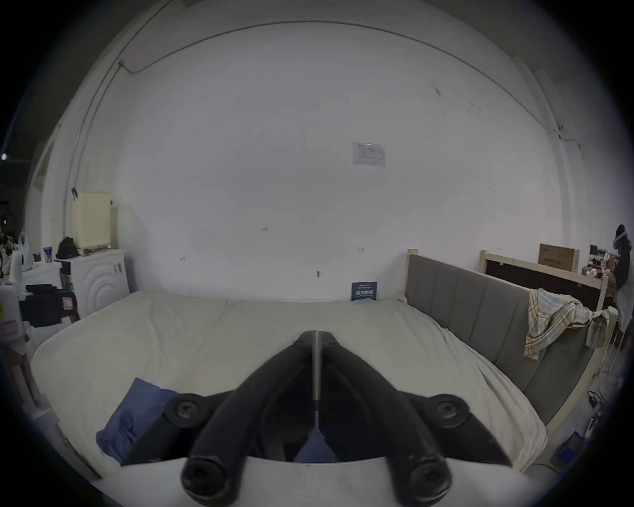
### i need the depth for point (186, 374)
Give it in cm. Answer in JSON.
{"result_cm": 42.6}

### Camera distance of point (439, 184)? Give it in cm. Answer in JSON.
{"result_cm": 115.0}

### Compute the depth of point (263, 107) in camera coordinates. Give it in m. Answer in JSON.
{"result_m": 1.022}

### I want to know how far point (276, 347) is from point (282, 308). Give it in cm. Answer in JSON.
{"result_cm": 39.4}

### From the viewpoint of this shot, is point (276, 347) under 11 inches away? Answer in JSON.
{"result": false}

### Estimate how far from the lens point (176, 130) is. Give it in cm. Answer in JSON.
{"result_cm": 99.7}

